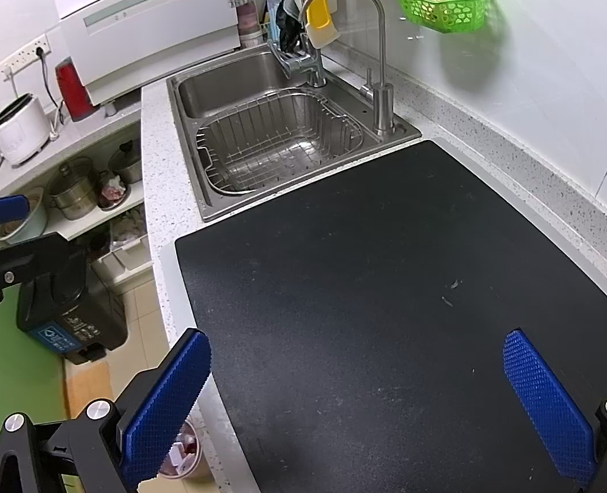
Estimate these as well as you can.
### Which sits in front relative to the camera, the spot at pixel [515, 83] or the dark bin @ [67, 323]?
the spot at pixel [515, 83]

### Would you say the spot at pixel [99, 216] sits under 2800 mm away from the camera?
yes

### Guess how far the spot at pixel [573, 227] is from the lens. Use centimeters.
38 cm

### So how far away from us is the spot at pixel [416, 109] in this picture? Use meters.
0.63 m

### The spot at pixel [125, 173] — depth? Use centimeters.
130 cm

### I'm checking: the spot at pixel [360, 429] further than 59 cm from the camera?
no

